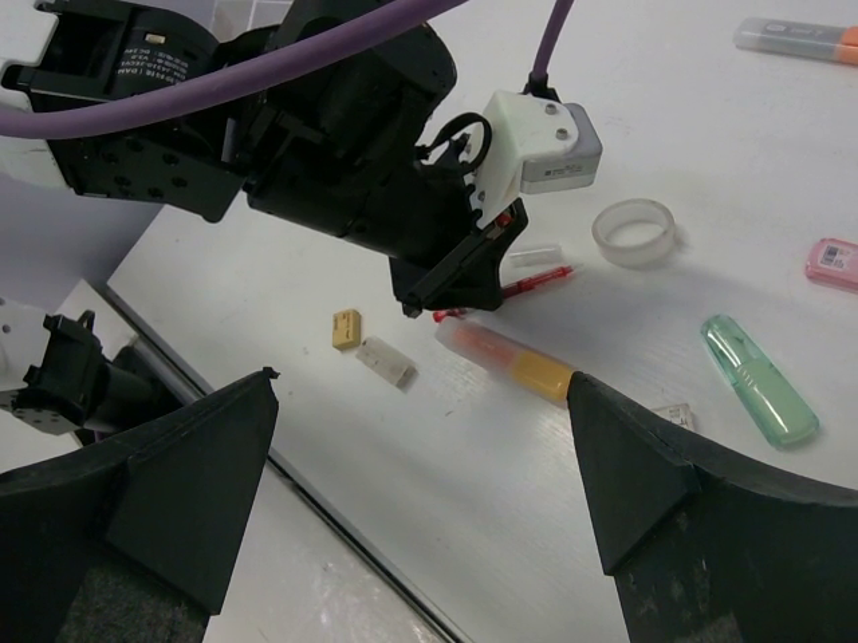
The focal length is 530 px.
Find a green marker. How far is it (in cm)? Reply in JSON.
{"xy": [770, 398], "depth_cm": 29.2}
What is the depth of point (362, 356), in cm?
43.8
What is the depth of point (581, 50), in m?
0.488
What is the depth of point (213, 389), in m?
0.521
